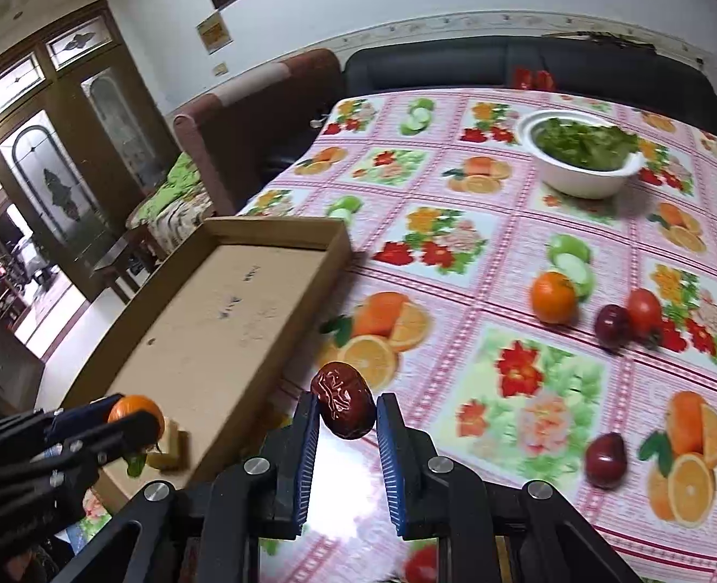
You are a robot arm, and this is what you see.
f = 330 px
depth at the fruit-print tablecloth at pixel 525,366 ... 0.192 meters
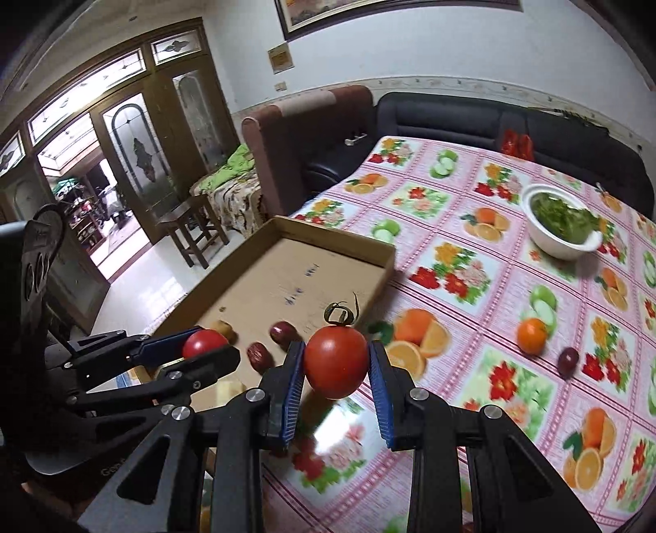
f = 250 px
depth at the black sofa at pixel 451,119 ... 1.085 meters
